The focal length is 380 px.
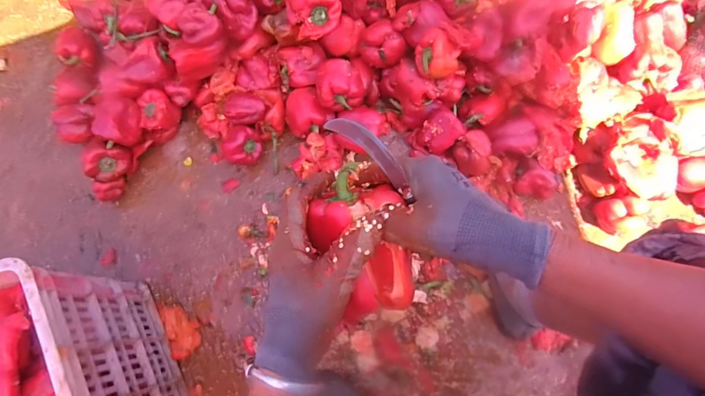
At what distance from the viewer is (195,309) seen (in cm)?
73.9

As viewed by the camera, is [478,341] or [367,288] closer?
[367,288]

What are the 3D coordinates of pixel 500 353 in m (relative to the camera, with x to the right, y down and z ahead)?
(0.275, 0.290, 0.707)

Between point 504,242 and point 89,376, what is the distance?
54.8 cm

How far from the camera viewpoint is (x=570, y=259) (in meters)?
0.256

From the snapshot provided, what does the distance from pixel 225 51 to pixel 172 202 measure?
1.108 feet

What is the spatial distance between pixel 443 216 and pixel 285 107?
0.621 metres

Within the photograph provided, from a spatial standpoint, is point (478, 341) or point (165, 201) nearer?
point (478, 341)

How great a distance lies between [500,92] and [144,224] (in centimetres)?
80.5

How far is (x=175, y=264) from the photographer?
77.5cm

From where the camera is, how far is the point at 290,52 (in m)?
0.763

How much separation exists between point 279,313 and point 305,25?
0.573 meters

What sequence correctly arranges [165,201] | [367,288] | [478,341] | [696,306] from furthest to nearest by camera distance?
1. [165,201]
2. [478,341]
3. [367,288]
4. [696,306]

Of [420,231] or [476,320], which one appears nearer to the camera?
[420,231]

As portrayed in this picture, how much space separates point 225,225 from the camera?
2.601 feet

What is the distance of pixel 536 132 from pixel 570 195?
0.169 meters

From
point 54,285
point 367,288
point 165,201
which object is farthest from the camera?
point 165,201

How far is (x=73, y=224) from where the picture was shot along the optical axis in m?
0.800

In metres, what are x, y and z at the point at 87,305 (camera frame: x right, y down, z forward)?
(-0.399, 0.162, 0.566)

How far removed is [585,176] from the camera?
79.0cm

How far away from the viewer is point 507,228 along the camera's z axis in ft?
0.878

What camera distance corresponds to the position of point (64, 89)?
0.826 meters

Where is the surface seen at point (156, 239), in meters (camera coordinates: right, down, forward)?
(-0.411, 0.086, 0.788)
